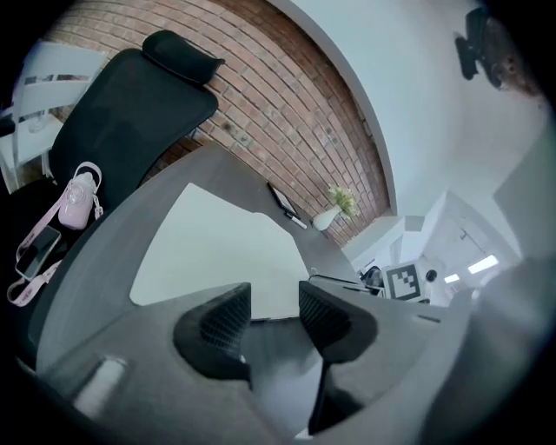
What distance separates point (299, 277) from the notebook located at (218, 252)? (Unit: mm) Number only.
173
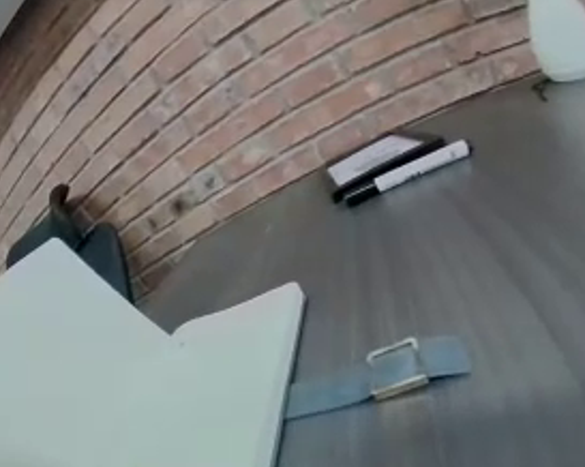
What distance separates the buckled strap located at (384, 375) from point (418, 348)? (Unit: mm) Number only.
21
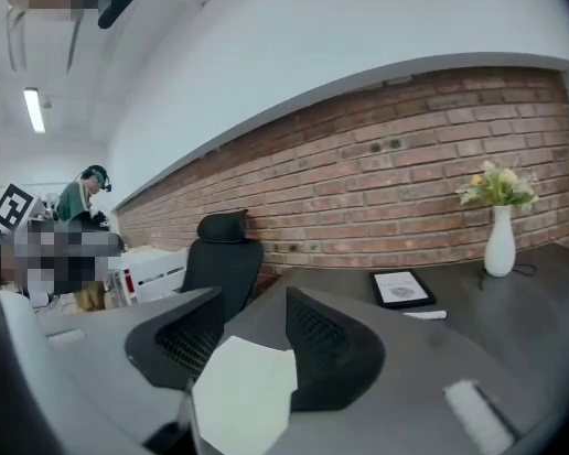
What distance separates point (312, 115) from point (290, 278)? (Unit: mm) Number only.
678
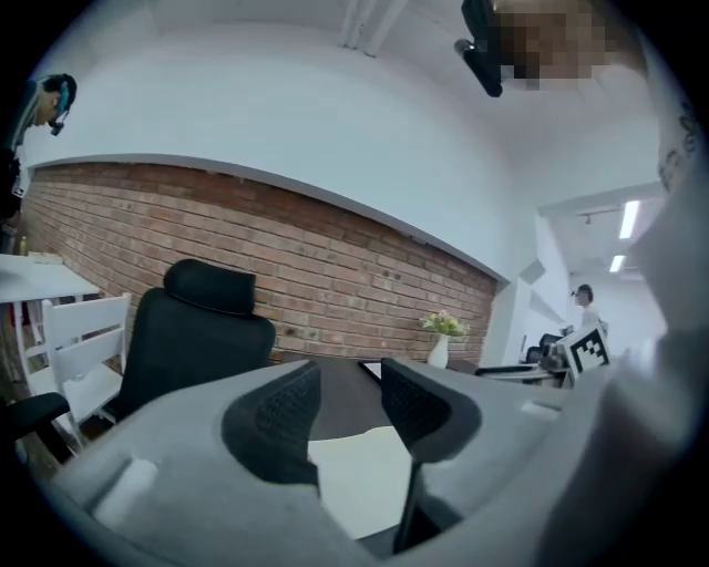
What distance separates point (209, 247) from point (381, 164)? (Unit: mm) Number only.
826
